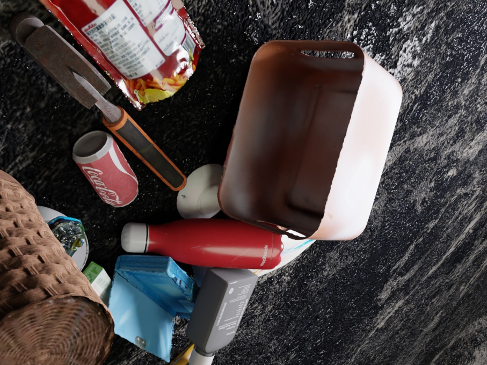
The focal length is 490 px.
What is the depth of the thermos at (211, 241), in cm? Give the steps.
Edge pixels: (120, 237), (282, 246)
Actual size across the line of sight ≈ 24.2 cm
Apparent size = √((282 - 120)² + (246 - 237)²) = 162 px
Distance = focal length × actual size / apparent size = 490 × 24.2 / 162 = 73.2 cm
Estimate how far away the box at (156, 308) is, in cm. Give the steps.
Edge pixels: (164, 256), (164, 360)
Actual size across the line of sight ≈ 16.2 cm
Apparent size = 360 - 256 = 104 px
Distance = focal length × actual size / apparent size = 490 × 16.2 / 104 = 76.3 cm
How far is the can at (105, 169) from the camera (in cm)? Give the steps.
Edge pixels: (83, 135), (129, 204)
Actual size across the line of sight ≈ 10.5 cm
Apparent size = √((129 - 83)² + (204 - 135)²) = 83 px
Distance = focal length × actual size / apparent size = 490 × 10.5 / 83 = 62.0 cm
